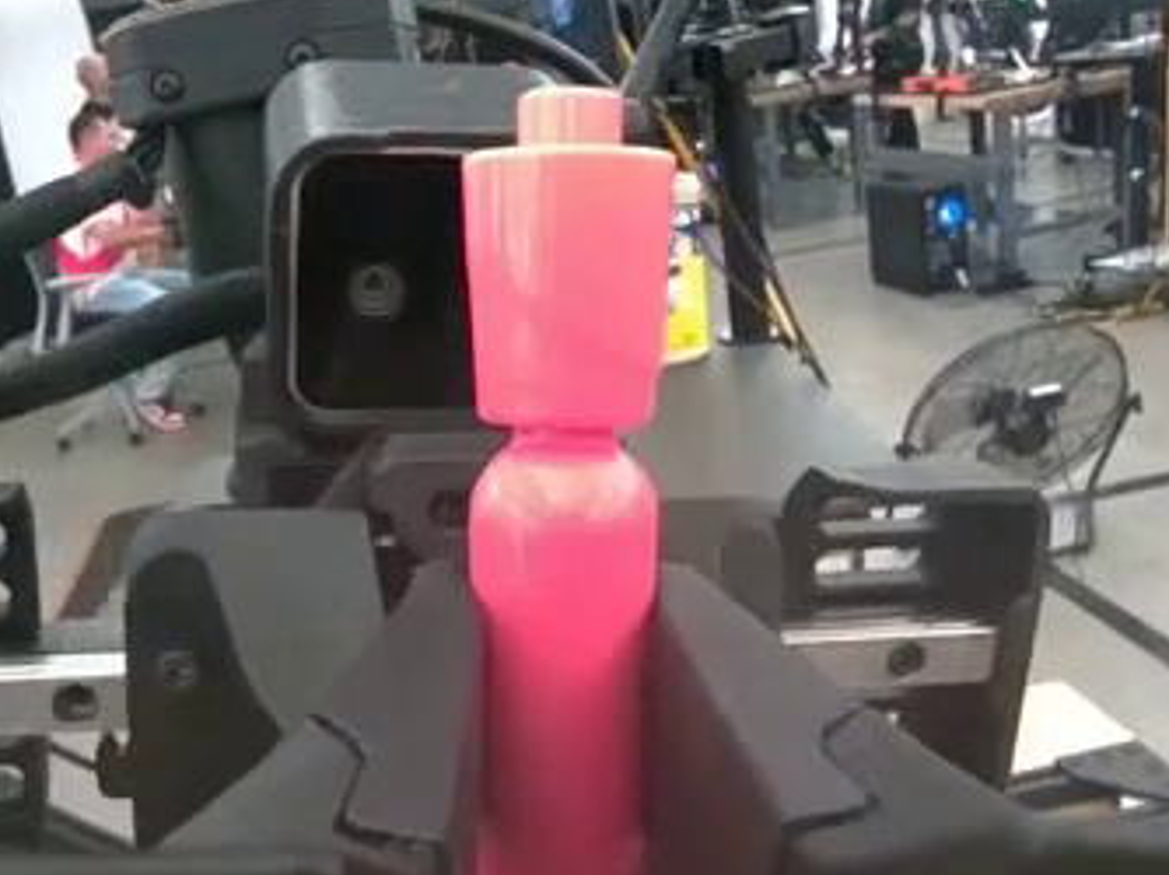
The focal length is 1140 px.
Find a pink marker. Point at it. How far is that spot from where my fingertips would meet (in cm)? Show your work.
Where the fingertips would meet: pixel (543, 620), depth ≈ 10.9 cm
Pink marker: pixel (565, 190), depth ≈ 9.1 cm
Forward = object depth − fingertip depth = 9.1 − 10.9 = -1.8 cm
Right of the fingertips ≈ 0.0 cm
Down from the fingertips ≈ -3.8 cm
Distance = √(forward² + right² + down²) = √((-1.8)² + 0.0² + (-3.8)²) = 4.2 cm
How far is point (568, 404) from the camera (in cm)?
9.3
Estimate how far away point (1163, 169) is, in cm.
423.3
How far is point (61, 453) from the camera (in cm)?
496.1
